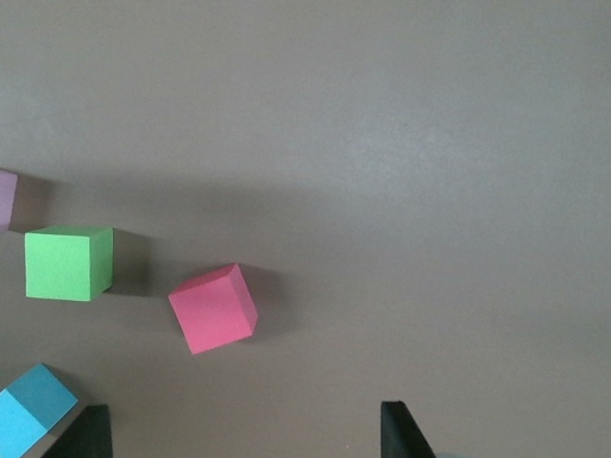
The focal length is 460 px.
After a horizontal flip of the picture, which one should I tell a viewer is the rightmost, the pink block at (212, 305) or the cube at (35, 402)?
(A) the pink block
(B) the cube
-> B
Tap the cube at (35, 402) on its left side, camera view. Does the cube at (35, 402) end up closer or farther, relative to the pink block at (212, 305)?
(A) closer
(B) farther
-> A
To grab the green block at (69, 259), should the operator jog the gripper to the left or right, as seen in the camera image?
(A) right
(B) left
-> B
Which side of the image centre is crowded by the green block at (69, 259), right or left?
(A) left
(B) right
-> A
